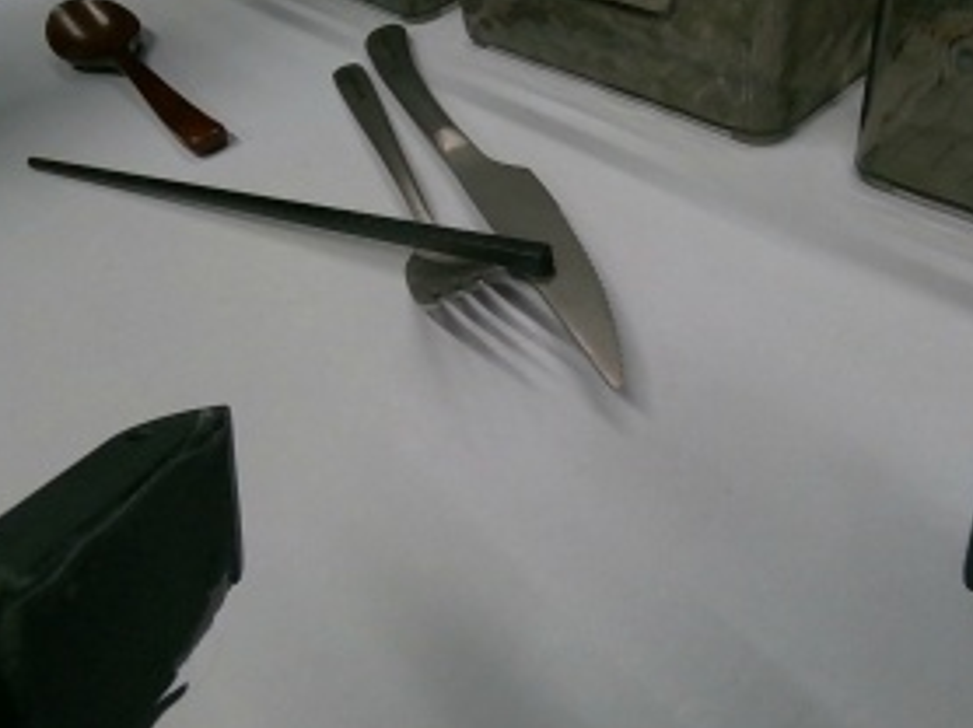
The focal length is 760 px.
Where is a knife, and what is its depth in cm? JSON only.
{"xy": [516, 208], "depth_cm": 21.8}
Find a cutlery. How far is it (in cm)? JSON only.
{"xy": [523, 257], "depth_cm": 19.5}
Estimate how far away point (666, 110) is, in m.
0.245
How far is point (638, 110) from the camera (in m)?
0.248
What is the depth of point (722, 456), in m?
0.154
